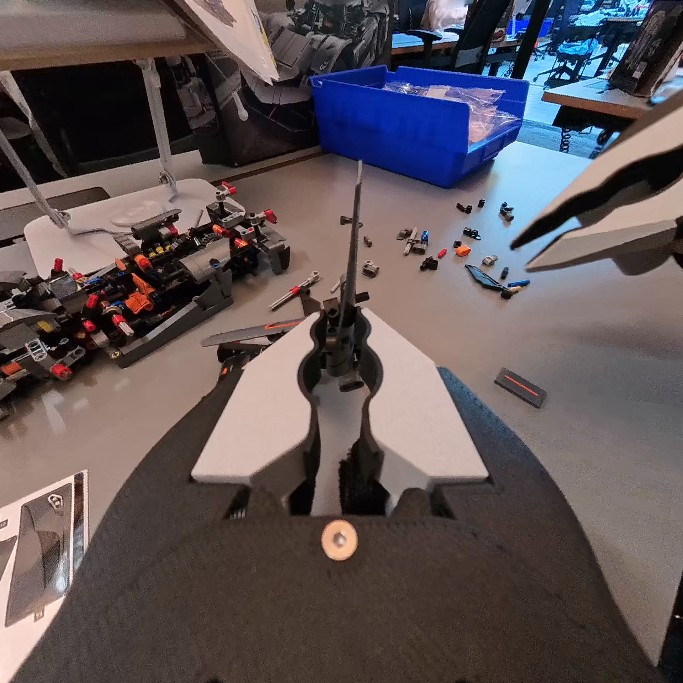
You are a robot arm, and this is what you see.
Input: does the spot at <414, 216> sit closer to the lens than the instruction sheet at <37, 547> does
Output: No.
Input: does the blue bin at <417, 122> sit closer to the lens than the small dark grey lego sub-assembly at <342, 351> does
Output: No.
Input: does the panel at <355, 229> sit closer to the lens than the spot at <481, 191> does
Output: Yes.
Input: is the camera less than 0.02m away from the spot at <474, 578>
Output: No.
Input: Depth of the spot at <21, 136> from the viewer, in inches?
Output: 31.9
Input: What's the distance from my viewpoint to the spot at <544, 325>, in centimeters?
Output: 25.1
